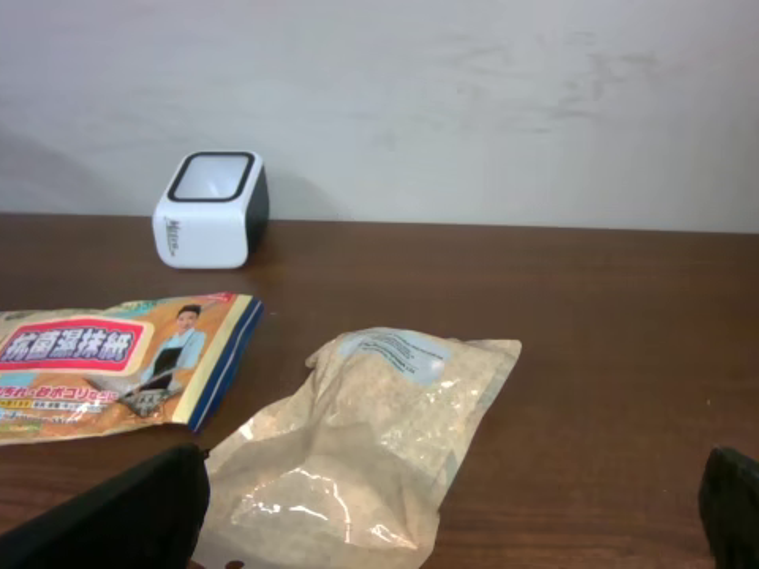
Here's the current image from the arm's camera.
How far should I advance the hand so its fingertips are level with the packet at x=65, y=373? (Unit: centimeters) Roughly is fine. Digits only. 20
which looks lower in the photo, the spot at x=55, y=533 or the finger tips the spot at x=55, y=533
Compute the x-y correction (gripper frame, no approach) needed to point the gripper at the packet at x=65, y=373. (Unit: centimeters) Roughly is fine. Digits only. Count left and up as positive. [+25, -12]
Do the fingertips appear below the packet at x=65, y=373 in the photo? yes
